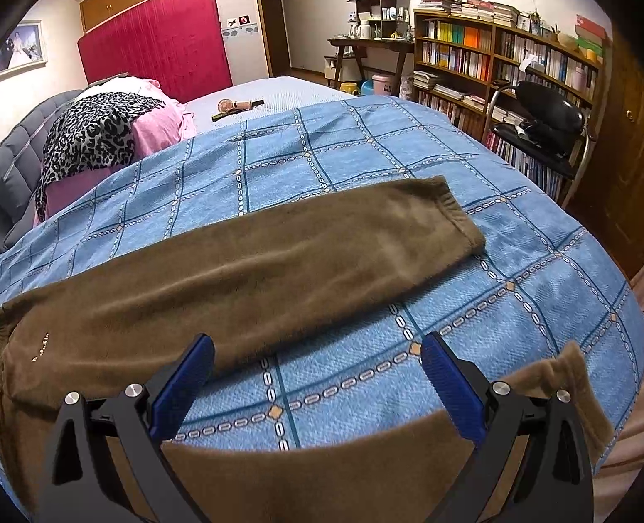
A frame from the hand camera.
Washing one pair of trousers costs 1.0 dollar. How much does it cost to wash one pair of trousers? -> 1.0 dollar
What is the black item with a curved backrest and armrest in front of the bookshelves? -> A chair
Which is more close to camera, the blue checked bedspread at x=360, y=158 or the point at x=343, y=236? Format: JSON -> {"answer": "point at x=343, y=236"}
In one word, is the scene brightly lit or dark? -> Bright
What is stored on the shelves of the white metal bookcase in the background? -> The bookcase is brown wood rather than white metal, and it holds books.
